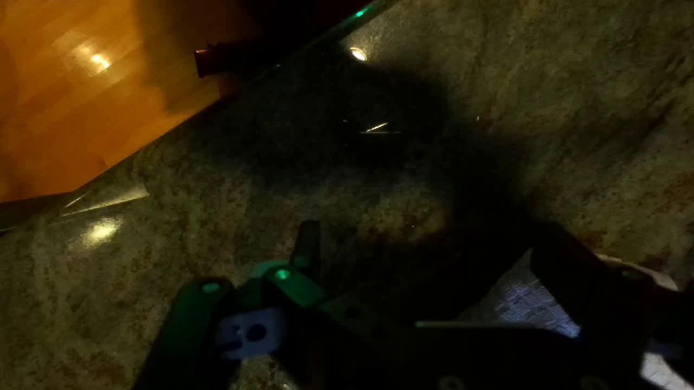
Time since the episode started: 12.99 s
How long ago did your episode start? 12.99 seconds ago
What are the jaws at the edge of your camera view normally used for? They are used for grasping and holding objects.
Quick one: depth of the point @ (531, 300) in cm? 27.8cm
Need depth of pixel (410, 203) from the camera. Use cm. 33.9cm
What's the z-distance of pixel (108, 149) from the camera in cm? 117.1cm
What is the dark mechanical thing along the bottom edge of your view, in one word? Gripper
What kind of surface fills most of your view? A dark, mottled, stone-look countertop
